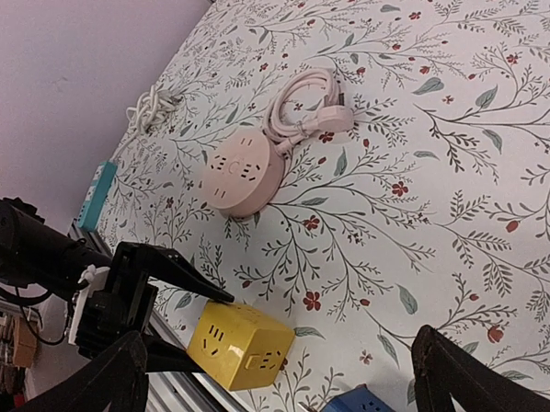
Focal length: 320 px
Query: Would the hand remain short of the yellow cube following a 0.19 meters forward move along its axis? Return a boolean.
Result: false
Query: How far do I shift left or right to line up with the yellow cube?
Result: left 0.027 meters
